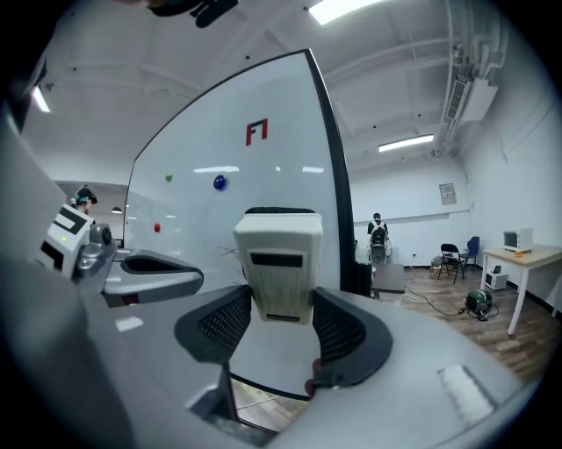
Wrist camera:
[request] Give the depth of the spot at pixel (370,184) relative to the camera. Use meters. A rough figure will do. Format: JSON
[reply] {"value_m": 3.46}
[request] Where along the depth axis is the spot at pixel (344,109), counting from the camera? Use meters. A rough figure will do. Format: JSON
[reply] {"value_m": 1.91}
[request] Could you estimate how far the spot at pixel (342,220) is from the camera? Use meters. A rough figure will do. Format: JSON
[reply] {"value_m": 0.16}
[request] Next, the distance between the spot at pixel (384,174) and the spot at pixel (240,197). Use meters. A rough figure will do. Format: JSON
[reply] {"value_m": 4.43}
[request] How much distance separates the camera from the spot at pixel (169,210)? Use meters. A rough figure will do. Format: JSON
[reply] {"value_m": 0.31}
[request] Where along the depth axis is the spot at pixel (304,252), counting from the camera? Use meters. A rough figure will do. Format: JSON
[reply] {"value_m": 0.07}
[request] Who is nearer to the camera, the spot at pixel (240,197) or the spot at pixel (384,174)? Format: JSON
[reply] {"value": "spot at pixel (240,197)"}
